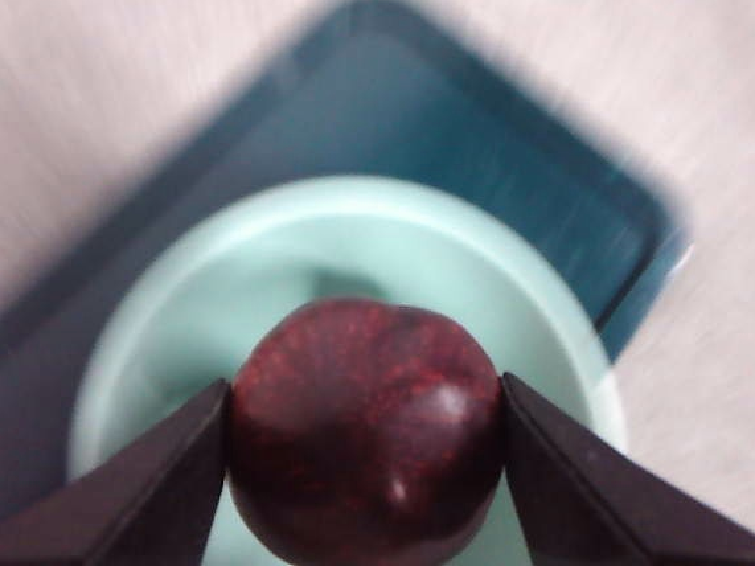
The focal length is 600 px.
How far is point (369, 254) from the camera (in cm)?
17.3
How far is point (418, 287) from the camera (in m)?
0.177
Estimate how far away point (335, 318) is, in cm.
11.8
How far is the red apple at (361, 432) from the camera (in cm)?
11.0
